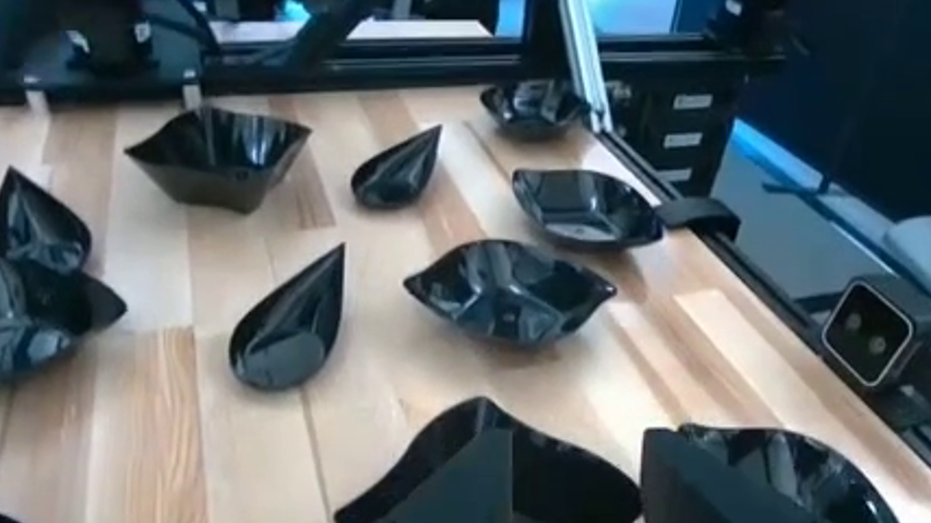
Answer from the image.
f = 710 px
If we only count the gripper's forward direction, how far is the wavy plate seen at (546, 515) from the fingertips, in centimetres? around 14.1 centimetres
